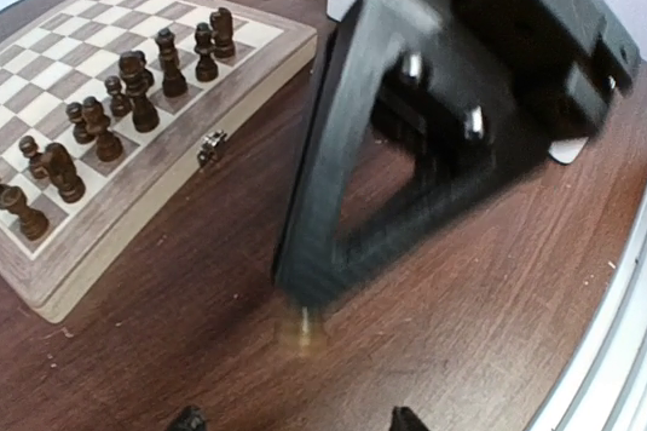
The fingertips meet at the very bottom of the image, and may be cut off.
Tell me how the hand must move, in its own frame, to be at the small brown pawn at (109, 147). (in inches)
4.4 in left, then 1.3 in up, then 6.1 in forward

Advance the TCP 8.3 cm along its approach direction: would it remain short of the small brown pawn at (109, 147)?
yes

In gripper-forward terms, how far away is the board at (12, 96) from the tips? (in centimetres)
21.7 cm

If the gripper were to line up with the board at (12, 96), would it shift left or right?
left

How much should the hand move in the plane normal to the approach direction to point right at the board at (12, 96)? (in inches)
9.1 in left, then 2.6 in up

